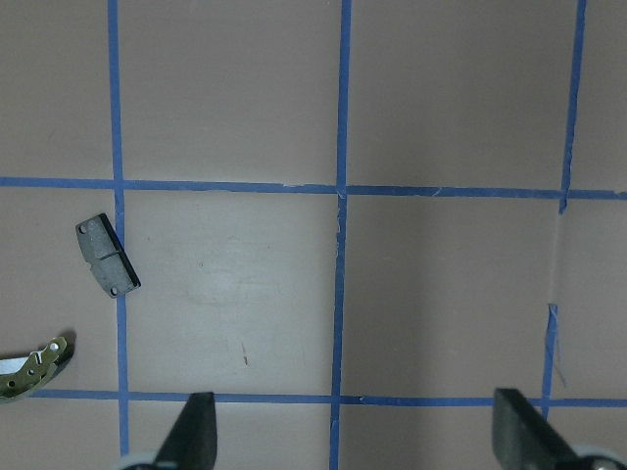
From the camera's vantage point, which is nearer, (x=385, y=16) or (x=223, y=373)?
(x=385, y=16)

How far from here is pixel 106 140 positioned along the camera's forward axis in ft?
1.577

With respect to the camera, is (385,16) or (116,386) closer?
(385,16)

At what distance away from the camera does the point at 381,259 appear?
0.499 meters

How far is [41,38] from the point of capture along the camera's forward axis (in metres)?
0.468

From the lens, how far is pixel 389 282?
50.2cm

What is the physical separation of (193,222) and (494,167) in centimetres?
32.9

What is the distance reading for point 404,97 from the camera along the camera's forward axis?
18.82 inches

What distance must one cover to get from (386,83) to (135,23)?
266 millimetres

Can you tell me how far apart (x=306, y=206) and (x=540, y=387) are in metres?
0.338

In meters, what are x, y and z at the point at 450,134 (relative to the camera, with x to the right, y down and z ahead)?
(0.142, -0.109, 0.483)

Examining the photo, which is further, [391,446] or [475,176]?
[391,446]

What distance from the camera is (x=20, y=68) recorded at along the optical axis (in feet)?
1.545

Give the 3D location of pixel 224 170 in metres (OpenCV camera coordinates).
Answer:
(-0.098, -0.071, 0.486)

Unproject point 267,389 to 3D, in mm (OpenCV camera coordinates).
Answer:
(-55, 173, 515)

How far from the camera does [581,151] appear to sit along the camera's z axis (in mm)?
486

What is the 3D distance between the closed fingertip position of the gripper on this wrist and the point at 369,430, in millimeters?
401

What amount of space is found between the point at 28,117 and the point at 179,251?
8.25 inches

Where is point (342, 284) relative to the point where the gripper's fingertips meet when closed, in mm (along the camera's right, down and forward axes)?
(17, -5, 341)

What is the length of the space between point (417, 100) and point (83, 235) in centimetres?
38.4

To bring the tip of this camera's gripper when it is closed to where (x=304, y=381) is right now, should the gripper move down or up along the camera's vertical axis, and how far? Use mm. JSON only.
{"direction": "down", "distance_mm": 106}

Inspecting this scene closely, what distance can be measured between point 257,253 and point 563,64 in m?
0.381

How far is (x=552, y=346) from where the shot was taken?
512 mm

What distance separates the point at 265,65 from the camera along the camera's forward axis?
473mm

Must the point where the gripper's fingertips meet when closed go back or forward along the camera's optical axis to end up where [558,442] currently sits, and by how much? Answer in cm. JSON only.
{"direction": "back", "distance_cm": 4.8}
